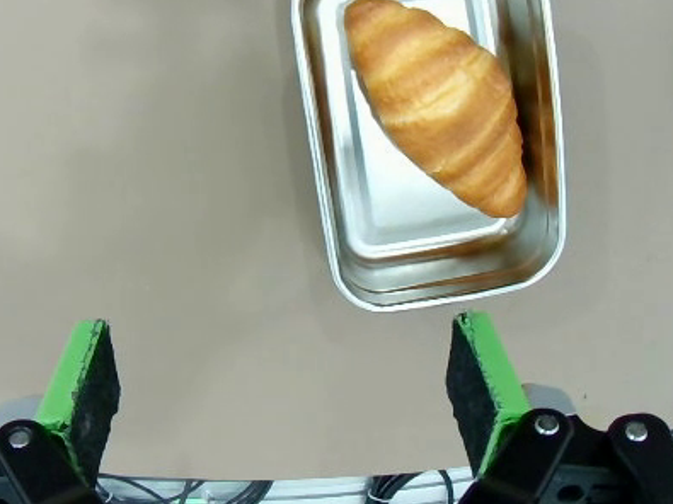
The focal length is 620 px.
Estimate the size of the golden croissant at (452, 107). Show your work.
True span ~ 11.8 cm
Opposite edges: (345, 26), (521, 160)
Apparent span = sqrt((521 - 345)**2 + (160 - 26)**2) = 221 px
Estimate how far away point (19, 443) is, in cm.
9.0
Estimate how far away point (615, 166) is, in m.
0.34
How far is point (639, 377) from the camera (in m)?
0.38
